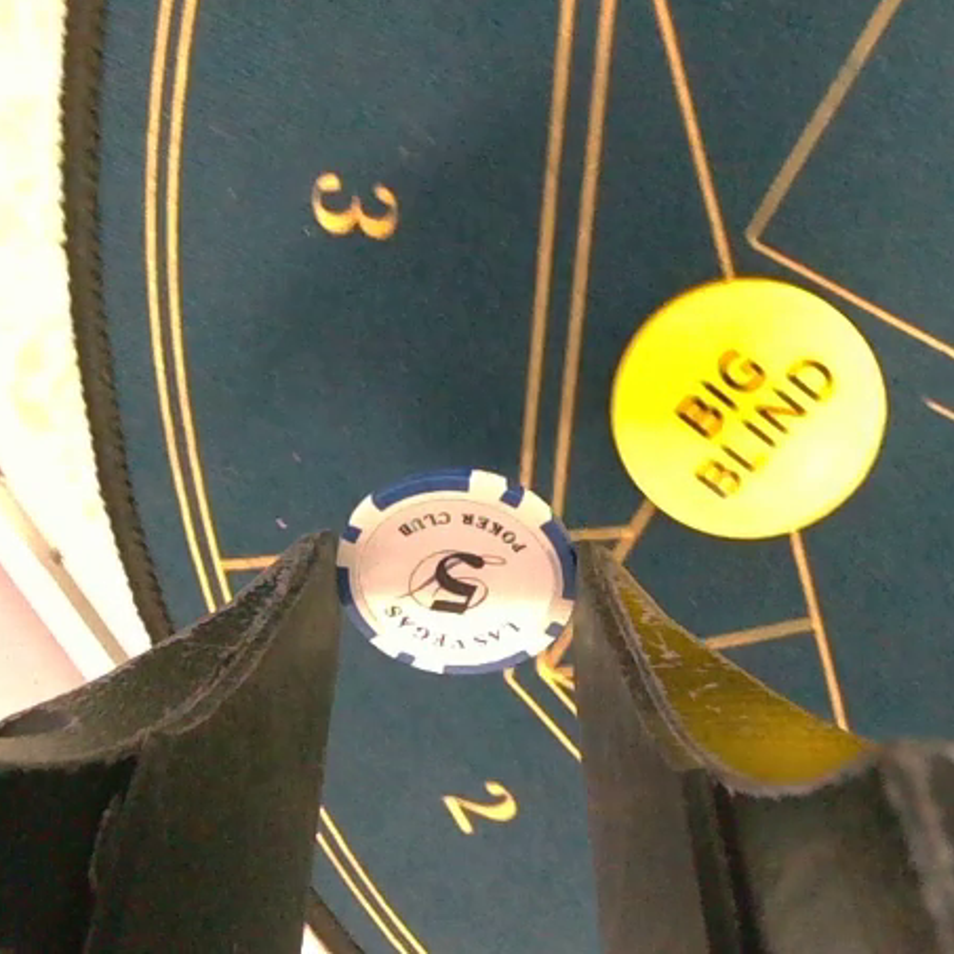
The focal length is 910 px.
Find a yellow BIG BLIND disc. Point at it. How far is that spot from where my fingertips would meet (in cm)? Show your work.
Where the fingertips would meet: pixel (463, 561), depth ≈ 14.9 cm
Yellow BIG BLIND disc: pixel (748, 411), depth ≈ 17.3 cm
Forward = object depth - fingertip depth = 17.3 - 14.9 = 2.4 cm
Right of the fingertips ≈ 5.3 cm
Down from the fingertips ≈ -2.6 cm
Distance = sqrt(forward^2 + right^2 + down^2) = sqrt(2.4^2 + 5.3^2 + (-2.6)^2) = 6.4 cm
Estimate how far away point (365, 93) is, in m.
0.170
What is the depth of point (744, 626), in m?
0.194
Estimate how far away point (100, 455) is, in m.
0.204
